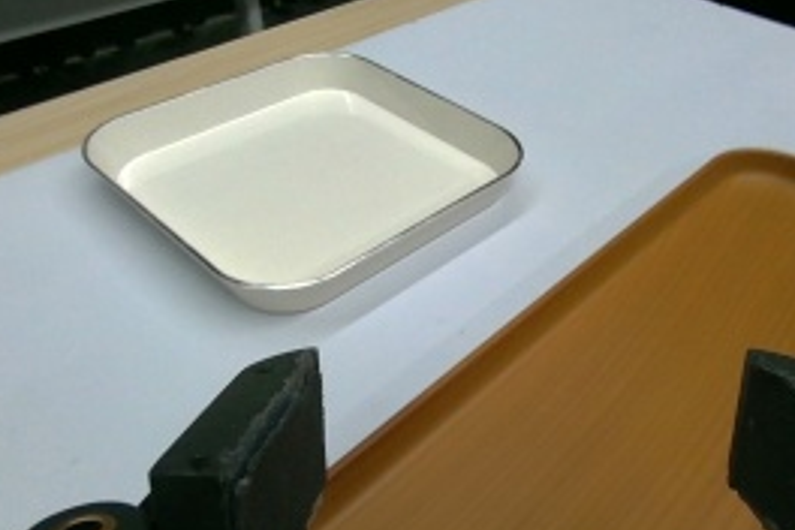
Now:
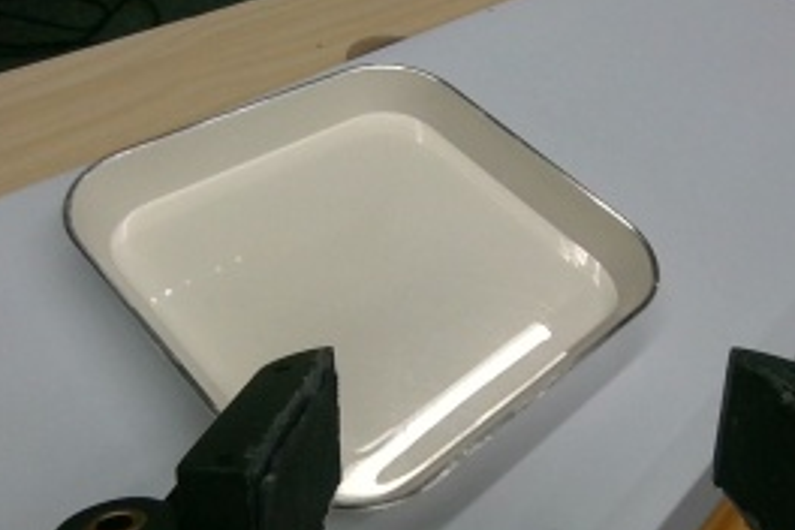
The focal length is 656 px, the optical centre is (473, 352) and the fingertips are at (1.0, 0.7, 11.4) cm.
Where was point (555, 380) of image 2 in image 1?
[438, 215]
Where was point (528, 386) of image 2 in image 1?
[419, 221]
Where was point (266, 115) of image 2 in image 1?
[233, 91]
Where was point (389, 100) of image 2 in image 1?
[325, 80]
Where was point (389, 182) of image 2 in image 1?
[326, 131]
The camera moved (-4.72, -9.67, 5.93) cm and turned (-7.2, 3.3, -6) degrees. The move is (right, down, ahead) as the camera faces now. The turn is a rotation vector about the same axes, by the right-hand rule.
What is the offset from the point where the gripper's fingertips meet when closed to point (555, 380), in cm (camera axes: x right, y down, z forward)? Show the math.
Same point in image 1: (438, 215)
Lens distortion: small
Corrected for the turn = (438, 215) rotated by (7.2, -3.3, 6) degrees = (418, 120)
Disparity in y = 120 − 380 = -260 px
Pixels from centre = 120 − 352 = -232 px
Depth = (focal length × move down − pixels from centre × move ahead) / disparity = (656 × (-9.67) − (-232) × 5.93) / (-260) = (-6343.52 − (-1375.76)) / (-260) = -4967.76 / (-260) = 19.1 cm
Right of the camera = (x − centre x) × depth / focal length = (555 − 473) × 19.1 / 656 = 2.4 cm
Down from the camera = (y − centre y) × depth / focal length = (380 − 352) × 19.1 / 656 = 0.8 cm
Offset = (right, down, depth) − fingertips = (2.4, 0.8, 19.1) − (1.0, 0.7, 11.4) = (1.4, 0.1, 7.7) cm
Between the fingers? no
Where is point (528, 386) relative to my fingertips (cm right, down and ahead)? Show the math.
Same point in image 1: (419, 221)
Lens distortion: small
Corrected for the turn = (419, 221) rotated by (7.2, -3.3, 6) degrees = (397, 124)
Disparity in y = 124 − 386 = -262 px
Pixels from centre = 124 − 352 = -228 px
Depth = (focal length × move down − pixels from centre × move ahead) / disparity = (656 × (-9.67) − (-228) × 5.93) / (-262) = (-6343.52 − (-1352.04)) / (-262) = -4991.48 / (-262) = 19.1 cm
Right of the camera = (x − centre x) × depth / focal length = (528 − 473) × 19.1 / 656 = 1.6 cm
Down from the camera = (y − centre y) × depth / focal length = (386 − 352) × 19.1 / 656 = 1.0 cm
Offset = (right, down, depth) − fingertips = (1.6, 1.0, 19.1) − (1.0, 0.7, 11.4) = (0.6, 0.3, 7.7) cm
Between the fingers? no
